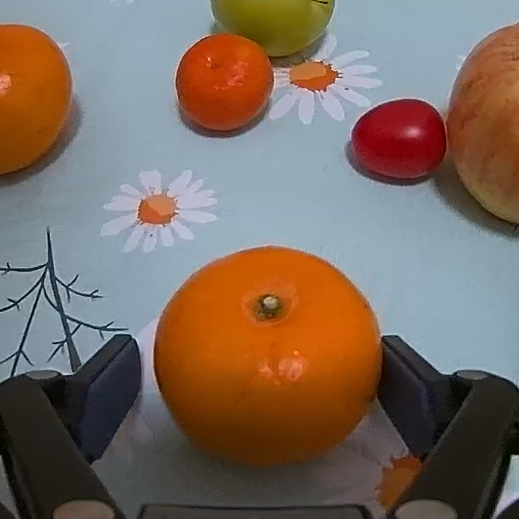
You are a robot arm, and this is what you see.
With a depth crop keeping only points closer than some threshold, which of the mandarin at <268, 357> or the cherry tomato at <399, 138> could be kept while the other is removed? the mandarin
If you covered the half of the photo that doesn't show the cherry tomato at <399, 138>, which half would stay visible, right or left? right
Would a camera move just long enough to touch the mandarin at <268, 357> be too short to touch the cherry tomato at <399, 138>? yes
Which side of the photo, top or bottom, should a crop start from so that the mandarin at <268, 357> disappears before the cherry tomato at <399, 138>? bottom
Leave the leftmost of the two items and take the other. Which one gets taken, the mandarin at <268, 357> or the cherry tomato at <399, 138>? the cherry tomato
